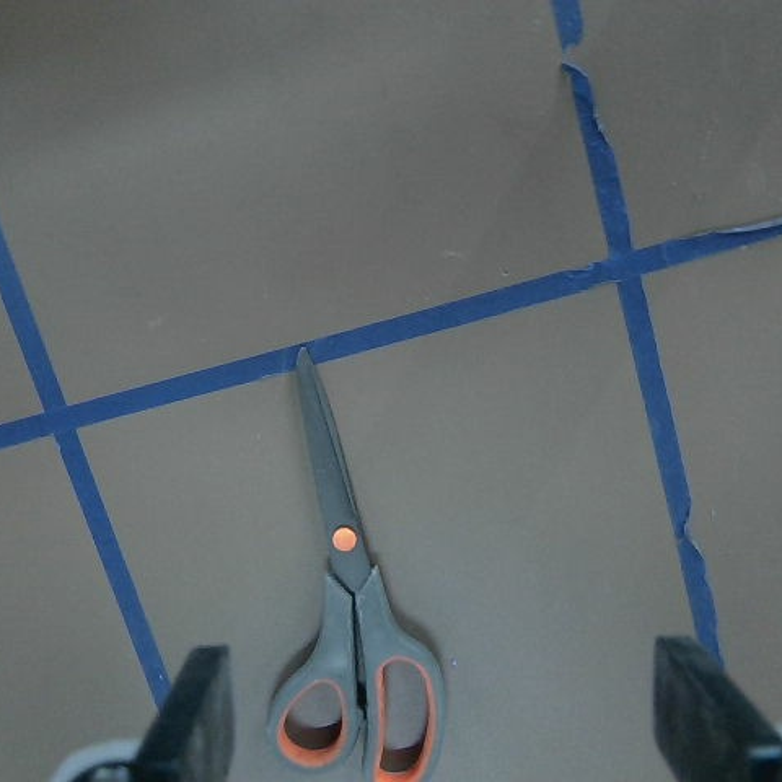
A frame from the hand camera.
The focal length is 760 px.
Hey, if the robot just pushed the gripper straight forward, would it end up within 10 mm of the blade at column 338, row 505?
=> No.
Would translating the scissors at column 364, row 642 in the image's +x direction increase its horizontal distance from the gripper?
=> No.
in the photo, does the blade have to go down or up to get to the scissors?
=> Down.
